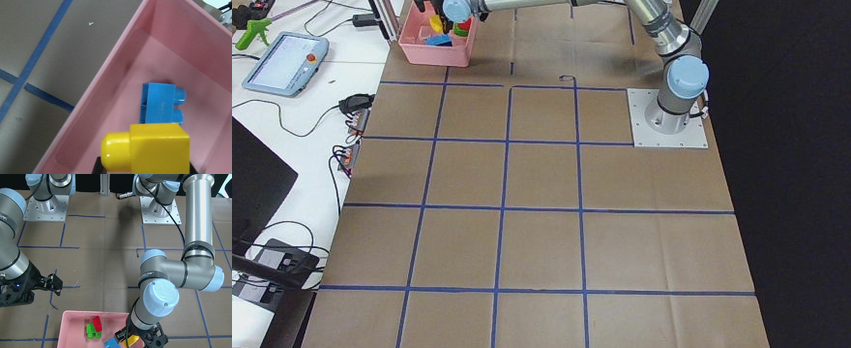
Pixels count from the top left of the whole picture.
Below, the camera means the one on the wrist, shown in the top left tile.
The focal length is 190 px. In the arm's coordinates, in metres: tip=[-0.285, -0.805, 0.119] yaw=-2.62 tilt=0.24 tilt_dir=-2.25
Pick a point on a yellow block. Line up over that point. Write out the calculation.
Yellow block: at (155, 159)
Spot straight below the gripper: (144, 164)
Gap right in the image ≈ -0.005 m, ignoring height (the point only appears right of the landing spot because of the viewpoint)
Gap up in the image ≈ 0.019 m
Image right, in the arm's axes = (cos(yaw), sin(yaw)) = (cos(-2.62), sin(-2.62)) = (-0.867, -0.498)
Image up, in the arm's axes = (-sin(yaw), cos(yaw)) = (0.498, -0.867)
Move = gap right × image right + gap up × image up = -0.005 × (-0.867, -0.498) + 0.019 × (0.498, -0.867) = (0.014, -0.014) m
Goal = tip + move = (-0.285, -0.805) + (0.014, -0.014) = (-0.271, -0.819) m
Length of the move = √(0.014² + (-0.014)²) = 0.01980 m
Lined up before moving (within 0.02 m)? 0.01980 < 0.02, so yes
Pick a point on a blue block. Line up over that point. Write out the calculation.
Blue block: at (161, 102)
Spot straight below the gripper: (144, 164)
Gap right in the image ≈ 0.048 m
Gap up in the image ≈ 0.048 m
Image right, in the arm's axes = (cos(yaw), sin(yaw)) = (cos(-2.62), sin(-2.62)) = (-0.867, -0.498)
Image up, in the arm's axes = (-sin(yaw), cos(yaw)) = (0.498, -0.867)
Move = gap right × image right + gap up × image up = 0.048 × (-0.867, -0.498) + 0.048 × (0.498, -0.867) = (-0.018, -0.066) m
Goal = tip + move = (-0.285, -0.805) + (-0.018, -0.066) = (-0.303, -0.871) m
Length of the move = √((-0.018)² + (-0.066)²) = 0.068 m
Lined up before moving (within 0.02 m)? 0.068 ≥ 0.02, so no
